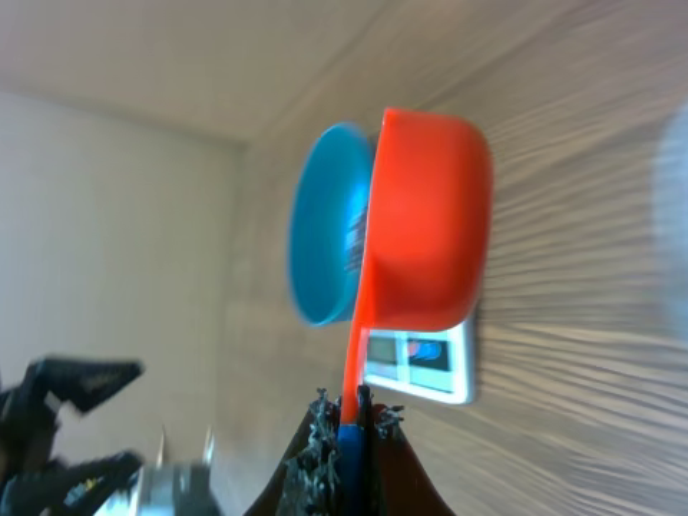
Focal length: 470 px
[request] is point 551,83 further away than 0.2 m from cam
Return a boolean.
[reply] True
[request] is point 141,29 further away than 1.5 m from cam
Return a boolean.
[reply] False
[request] is point 165,238 further away than 1.6 m from cam
Return a boolean.
[reply] False
[request] is point 39,263 further away than 2 m from cam
Return a boolean.
[reply] False
[request] is point 508,56 further away than 0.8 m from cam
Return a boolean.
[reply] False
[request] is point 184,327 further away than 2.2 m from cam
Return a boolean.
[reply] False
[request] How far from the camera would you say point 128,298 is?
[reply] 1.038 m
